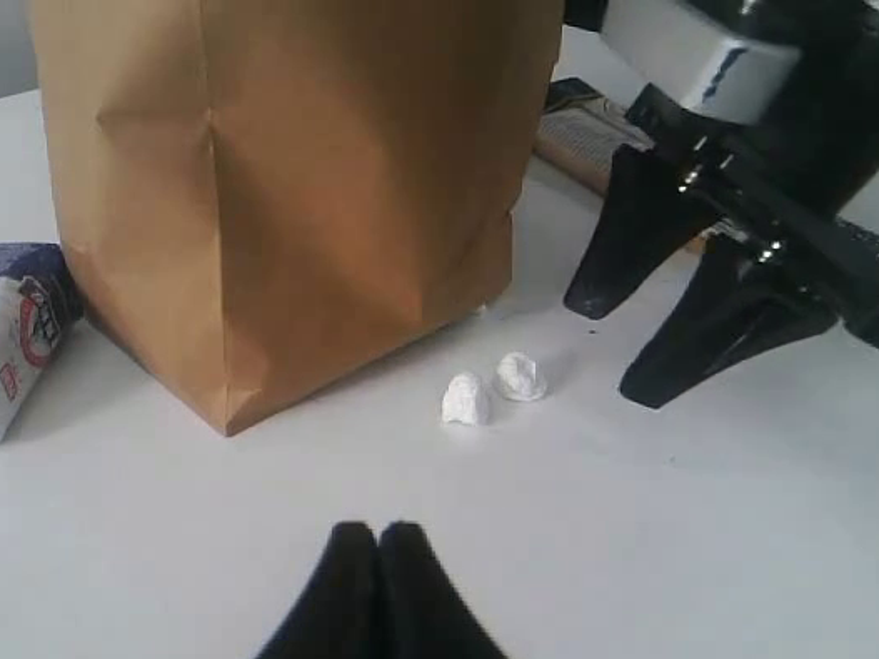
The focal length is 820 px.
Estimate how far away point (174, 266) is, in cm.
33.5
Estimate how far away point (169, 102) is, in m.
0.286
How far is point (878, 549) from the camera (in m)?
0.319
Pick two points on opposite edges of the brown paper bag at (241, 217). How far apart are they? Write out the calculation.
True size ≈ 21.6 cm
Edge pixels: (57, 217), (511, 217)
Size in pixels = 511 - 57 = 454 px
